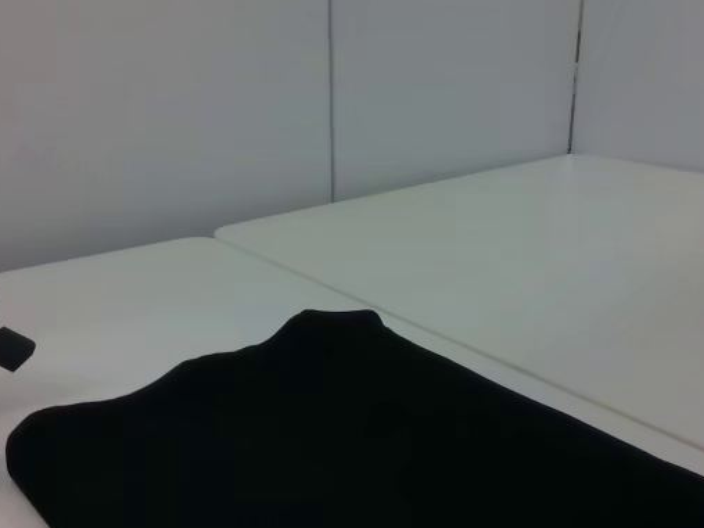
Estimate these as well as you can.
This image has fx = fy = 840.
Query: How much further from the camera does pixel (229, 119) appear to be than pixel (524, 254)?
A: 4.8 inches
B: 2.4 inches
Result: A
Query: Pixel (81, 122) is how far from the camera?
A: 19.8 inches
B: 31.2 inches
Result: B
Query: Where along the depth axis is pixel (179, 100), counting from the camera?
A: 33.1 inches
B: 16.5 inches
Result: A
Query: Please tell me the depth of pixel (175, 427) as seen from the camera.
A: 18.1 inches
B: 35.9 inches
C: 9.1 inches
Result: A
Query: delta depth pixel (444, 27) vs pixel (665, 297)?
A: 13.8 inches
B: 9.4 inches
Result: A
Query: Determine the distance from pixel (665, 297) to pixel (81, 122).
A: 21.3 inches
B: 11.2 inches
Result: A
